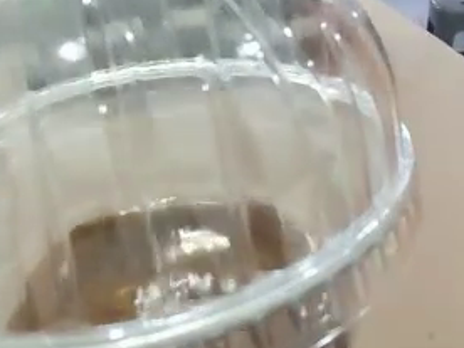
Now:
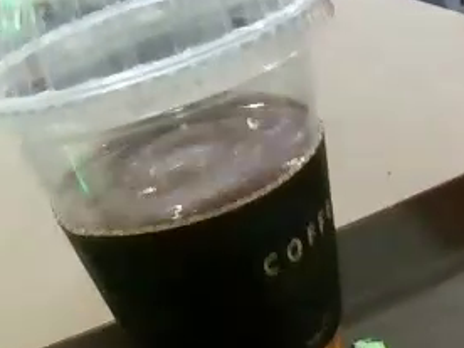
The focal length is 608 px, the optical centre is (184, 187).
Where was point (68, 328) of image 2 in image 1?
out of view
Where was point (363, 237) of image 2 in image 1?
out of view
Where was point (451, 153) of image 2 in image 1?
out of view
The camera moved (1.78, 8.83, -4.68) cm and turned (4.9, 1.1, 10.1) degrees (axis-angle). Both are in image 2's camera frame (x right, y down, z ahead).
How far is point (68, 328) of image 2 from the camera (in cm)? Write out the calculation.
Same point in image 1: out of view, so can't triangulate
Depth by eye ≈ 31.0 cm
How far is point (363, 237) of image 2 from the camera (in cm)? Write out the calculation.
Same point in image 1: out of view, so can't triangulate
Depth by eye ≈ 25.7 cm
